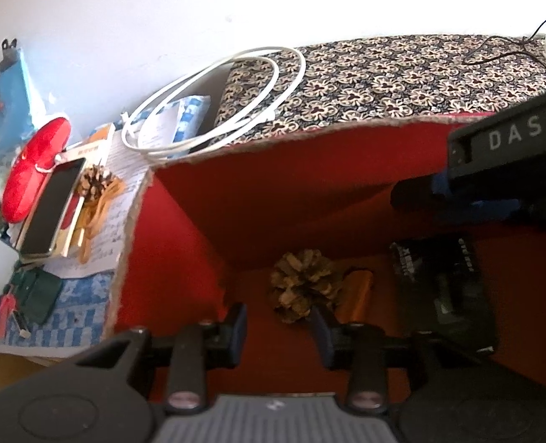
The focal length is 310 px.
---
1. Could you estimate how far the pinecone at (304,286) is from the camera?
Approx. 7.7 inches
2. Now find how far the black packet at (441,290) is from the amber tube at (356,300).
Approx. 2.3 inches
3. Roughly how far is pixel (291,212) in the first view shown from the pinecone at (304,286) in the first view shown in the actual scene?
Approx. 1.9 inches
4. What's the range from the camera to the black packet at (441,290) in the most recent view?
Approx. 7.1 inches
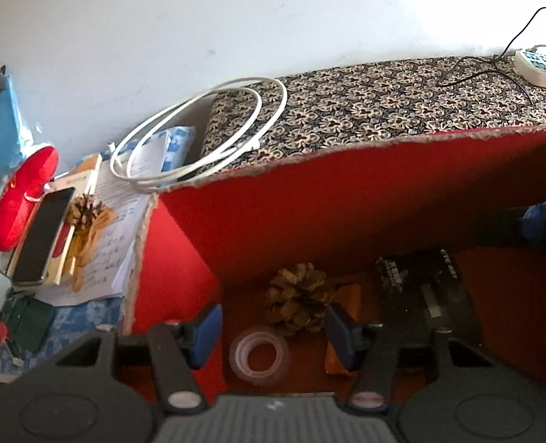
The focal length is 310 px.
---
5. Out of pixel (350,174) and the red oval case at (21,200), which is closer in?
Pixel (350,174)
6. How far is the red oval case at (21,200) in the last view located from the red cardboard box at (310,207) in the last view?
Approx. 19.0 inches
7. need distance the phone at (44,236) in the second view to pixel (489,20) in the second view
Approx. 32.7 inches
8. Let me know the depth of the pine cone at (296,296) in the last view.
Approx. 8.2 inches
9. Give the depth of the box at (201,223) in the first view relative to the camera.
Approx. 7.6 inches
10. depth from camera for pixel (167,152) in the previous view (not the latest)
Approx. 14.2 inches
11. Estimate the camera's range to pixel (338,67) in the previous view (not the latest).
Approx. 15.8 inches
